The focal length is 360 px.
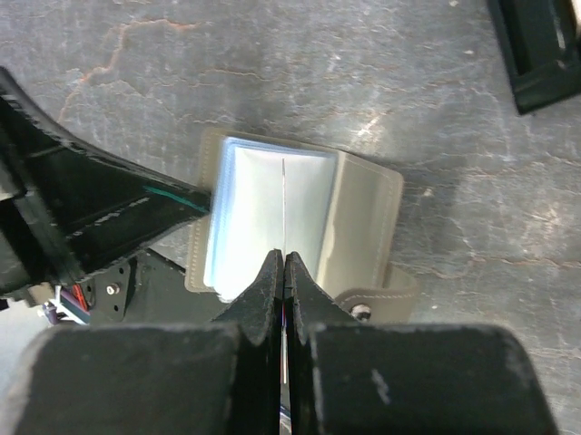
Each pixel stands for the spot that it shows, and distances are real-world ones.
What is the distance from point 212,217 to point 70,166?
0.251ft

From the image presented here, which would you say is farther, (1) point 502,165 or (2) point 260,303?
(1) point 502,165

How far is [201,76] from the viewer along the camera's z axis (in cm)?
25.7

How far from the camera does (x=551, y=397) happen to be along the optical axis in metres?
0.185

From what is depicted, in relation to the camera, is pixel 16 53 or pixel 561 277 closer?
pixel 561 277

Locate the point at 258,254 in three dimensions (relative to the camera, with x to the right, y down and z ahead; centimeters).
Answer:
(-1.8, 2.1, 20.9)

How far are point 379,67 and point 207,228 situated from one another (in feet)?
0.447

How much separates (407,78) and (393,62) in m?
0.012

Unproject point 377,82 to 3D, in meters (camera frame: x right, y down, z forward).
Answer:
(0.050, -0.078, 0.201)

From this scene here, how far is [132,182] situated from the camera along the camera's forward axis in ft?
0.605

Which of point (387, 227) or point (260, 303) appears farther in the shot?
point (387, 227)

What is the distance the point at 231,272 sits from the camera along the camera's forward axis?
0.680ft

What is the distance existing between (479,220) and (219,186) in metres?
0.143

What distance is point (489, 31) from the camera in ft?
0.567

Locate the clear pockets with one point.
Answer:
(264, 204)

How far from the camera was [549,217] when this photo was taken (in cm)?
17.3

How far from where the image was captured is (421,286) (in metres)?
0.207

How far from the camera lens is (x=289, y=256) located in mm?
141
